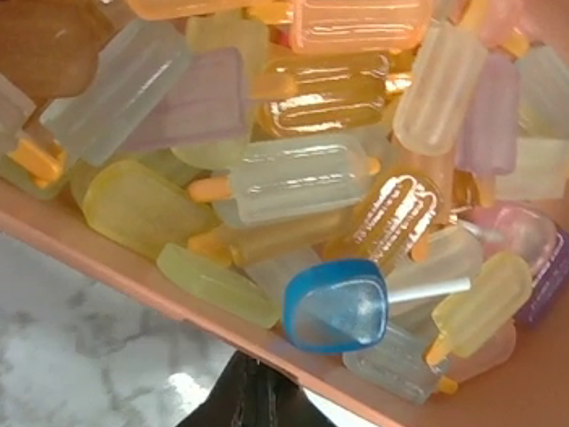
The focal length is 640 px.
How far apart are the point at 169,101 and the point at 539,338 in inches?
4.12

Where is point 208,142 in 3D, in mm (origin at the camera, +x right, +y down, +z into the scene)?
(-14, -13, 117)

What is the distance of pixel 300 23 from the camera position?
11.6 centimetres

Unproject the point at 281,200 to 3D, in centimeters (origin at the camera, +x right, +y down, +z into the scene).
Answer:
(-0.1, -0.2, 12.3)

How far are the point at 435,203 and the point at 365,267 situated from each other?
0.023 metres

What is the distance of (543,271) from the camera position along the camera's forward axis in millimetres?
154

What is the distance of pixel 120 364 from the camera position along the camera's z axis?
0.146 meters

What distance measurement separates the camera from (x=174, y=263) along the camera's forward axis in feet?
0.382

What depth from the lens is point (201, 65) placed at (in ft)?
0.371

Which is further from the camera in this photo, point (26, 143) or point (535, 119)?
point (535, 119)

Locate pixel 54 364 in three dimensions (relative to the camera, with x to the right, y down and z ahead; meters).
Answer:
(-0.053, 0.034, 0.140)

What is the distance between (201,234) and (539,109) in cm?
8.5

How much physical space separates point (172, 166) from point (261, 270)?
0.026 metres

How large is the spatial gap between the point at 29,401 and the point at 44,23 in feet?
0.275

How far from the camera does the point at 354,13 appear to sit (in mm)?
119

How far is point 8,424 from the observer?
139mm

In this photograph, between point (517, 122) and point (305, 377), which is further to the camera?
point (517, 122)

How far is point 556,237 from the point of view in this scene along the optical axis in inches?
6.10

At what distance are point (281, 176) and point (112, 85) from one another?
3.5 centimetres

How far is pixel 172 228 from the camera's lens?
12.0 centimetres

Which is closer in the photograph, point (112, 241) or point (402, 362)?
point (112, 241)
